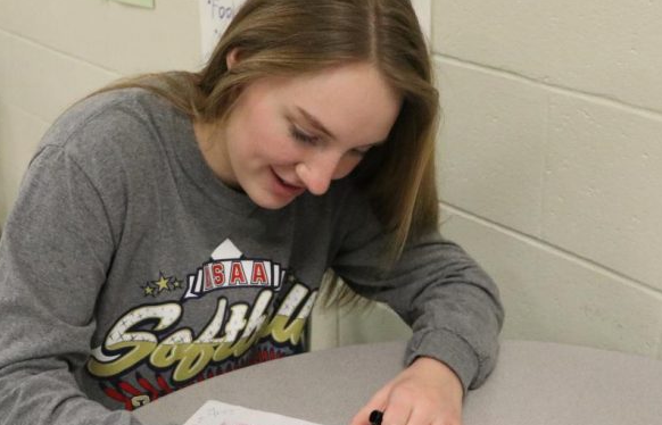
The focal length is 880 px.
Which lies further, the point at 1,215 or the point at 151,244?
the point at 1,215

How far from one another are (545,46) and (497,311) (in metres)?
0.34

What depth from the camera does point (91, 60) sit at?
6.96 ft

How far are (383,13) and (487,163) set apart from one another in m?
0.39

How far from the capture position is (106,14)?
2006 millimetres

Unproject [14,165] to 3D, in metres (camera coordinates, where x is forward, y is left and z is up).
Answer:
(2.70, 0.99, 0.15)

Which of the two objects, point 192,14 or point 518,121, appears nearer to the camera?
point 518,121

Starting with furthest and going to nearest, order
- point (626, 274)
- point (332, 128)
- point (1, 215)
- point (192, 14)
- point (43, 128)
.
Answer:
point (1, 215) > point (43, 128) > point (192, 14) > point (626, 274) > point (332, 128)

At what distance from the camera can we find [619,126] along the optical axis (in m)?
1.07

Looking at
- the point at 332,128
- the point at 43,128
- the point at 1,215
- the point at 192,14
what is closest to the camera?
the point at 332,128

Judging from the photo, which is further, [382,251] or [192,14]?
[192,14]

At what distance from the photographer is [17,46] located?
96.0 inches

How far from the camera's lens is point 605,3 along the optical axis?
1.03 meters

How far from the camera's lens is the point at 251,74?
94 cm

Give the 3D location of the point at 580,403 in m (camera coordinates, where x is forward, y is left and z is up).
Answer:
(0.96, -0.27, -0.21)

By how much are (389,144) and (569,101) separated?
227 millimetres

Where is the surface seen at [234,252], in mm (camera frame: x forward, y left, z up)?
(1110, 122, -51)

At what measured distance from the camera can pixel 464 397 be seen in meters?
0.98

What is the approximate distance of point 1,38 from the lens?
8.28 ft

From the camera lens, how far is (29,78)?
2.44 meters

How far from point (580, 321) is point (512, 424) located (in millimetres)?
329

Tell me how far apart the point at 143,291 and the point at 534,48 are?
22.5 inches

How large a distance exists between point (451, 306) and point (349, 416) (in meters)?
0.22
